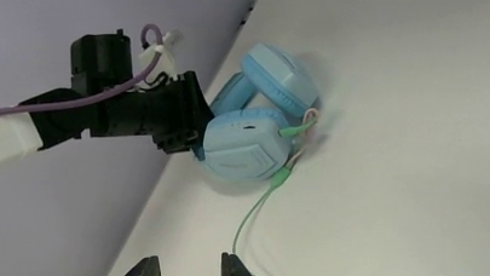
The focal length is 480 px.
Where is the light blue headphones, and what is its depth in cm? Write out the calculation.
Position in the image: (248, 144)
Edge pixels: (226, 180), (289, 54)
Apparent size = sqrt((289 - 226)^2 + (180 - 54)^2) = 141 px
True size: about 16.7 cm
Depth = focal length * true size / apparent size = 480 * 16.7 / 141 = 56.9 cm
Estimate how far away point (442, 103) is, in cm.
45.4
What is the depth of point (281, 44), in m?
0.719
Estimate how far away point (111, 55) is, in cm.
54.4
